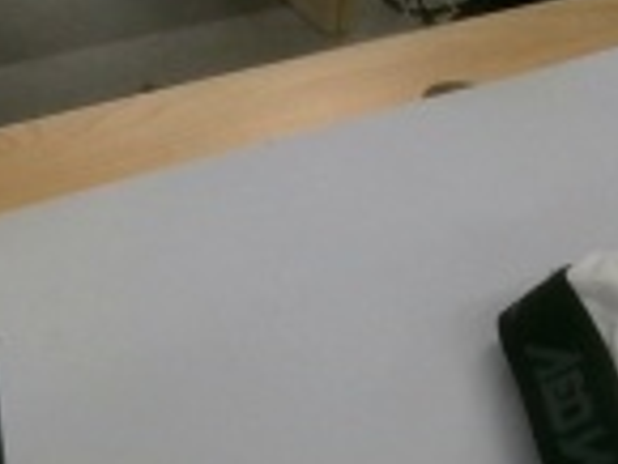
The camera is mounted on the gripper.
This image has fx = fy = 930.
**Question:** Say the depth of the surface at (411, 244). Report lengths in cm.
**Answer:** Roughly 42.5 centimetres.

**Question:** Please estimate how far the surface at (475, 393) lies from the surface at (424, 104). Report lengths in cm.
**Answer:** Roughly 20.9 centimetres.

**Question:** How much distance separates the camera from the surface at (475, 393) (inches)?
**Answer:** Roughly 14.1 inches.

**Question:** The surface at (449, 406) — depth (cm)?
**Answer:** Roughly 35.4 centimetres.

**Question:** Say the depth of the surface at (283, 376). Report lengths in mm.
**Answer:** Roughly 358 millimetres.

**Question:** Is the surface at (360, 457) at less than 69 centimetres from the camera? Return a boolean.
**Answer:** True

